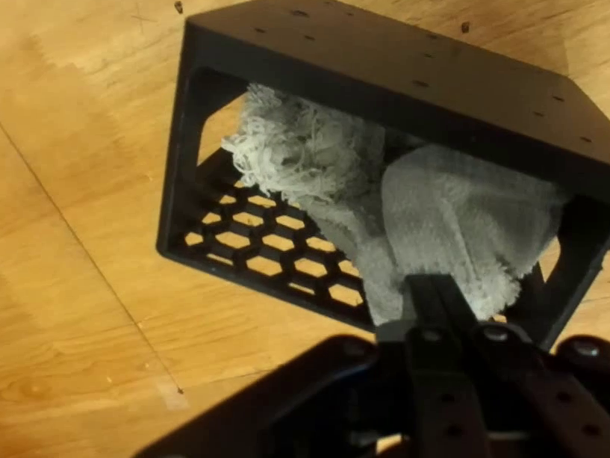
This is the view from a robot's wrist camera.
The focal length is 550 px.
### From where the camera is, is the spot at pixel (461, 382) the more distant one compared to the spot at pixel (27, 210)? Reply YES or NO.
NO

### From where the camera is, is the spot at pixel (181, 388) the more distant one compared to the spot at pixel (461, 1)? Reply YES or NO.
YES

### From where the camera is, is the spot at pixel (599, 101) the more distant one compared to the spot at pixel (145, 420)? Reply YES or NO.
NO

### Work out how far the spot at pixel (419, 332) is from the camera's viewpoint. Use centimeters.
12.6

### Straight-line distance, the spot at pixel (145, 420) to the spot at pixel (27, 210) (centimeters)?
18.4

